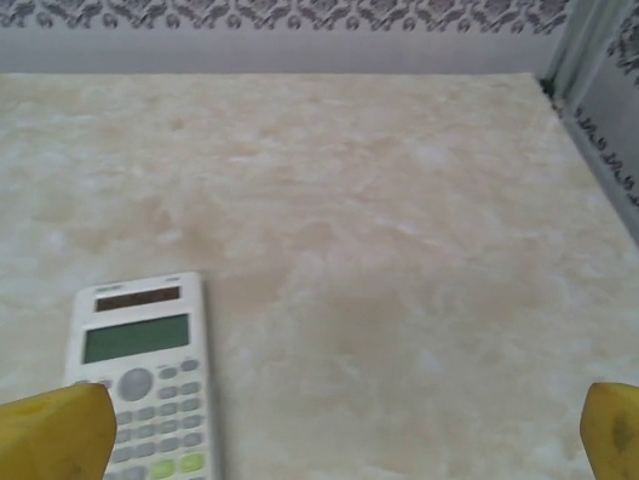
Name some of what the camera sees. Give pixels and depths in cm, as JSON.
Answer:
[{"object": "grey calculator", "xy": [143, 399], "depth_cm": 26.4}]

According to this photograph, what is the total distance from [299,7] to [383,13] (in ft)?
0.28

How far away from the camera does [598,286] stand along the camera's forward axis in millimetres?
334

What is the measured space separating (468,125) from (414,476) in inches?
12.58

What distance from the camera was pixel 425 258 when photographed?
34.7cm

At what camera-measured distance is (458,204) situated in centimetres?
38.3

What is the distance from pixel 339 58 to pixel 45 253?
1.109 ft

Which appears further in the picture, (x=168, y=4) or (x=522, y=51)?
(x=522, y=51)

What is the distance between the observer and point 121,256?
0.34 m

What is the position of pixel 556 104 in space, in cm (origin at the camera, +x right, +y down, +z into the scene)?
(27.3, -15.6, 52.9)

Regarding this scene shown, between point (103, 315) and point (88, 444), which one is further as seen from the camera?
point (103, 315)

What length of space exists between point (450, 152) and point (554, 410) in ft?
0.77

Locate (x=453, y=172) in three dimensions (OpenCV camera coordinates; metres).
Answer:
(0.116, -0.058, 0.406)

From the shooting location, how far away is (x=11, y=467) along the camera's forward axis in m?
0.07

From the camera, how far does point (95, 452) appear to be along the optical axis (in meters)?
0.09

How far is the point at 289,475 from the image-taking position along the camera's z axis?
0.26 meters

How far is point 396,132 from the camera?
0.44 meters

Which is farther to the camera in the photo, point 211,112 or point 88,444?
point 211,112
